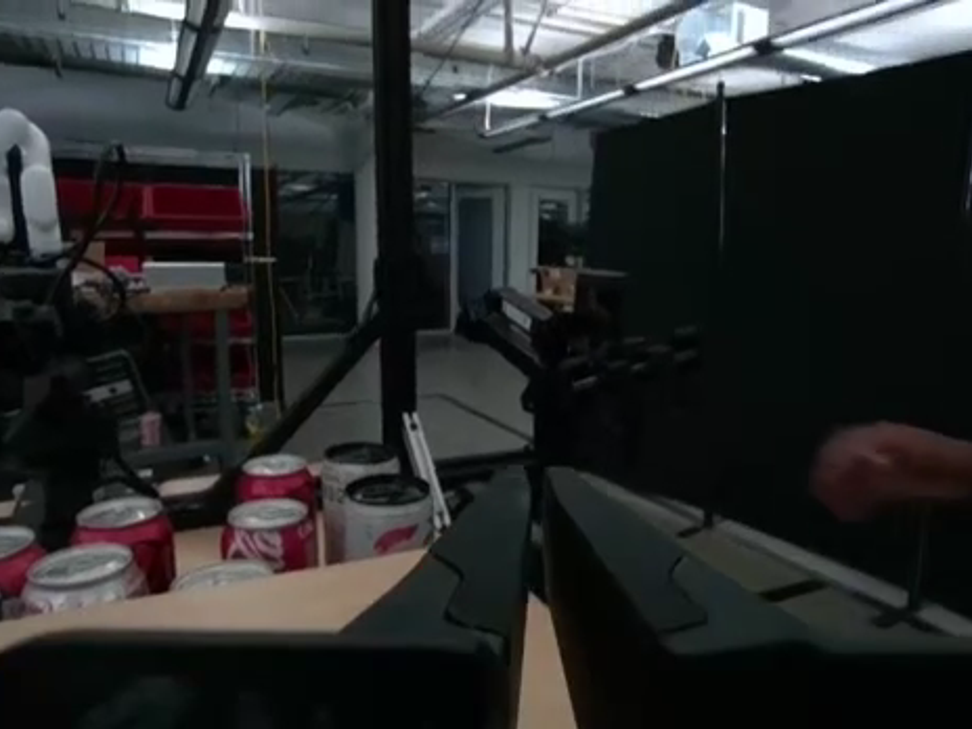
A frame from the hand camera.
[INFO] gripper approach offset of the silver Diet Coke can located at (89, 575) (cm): 23
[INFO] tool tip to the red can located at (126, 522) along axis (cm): 30
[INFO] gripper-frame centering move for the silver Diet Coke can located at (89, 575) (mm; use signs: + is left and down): 233, 179
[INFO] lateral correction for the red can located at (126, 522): left
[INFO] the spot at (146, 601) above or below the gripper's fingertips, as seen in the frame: below
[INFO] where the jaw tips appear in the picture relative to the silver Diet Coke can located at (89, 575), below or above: above
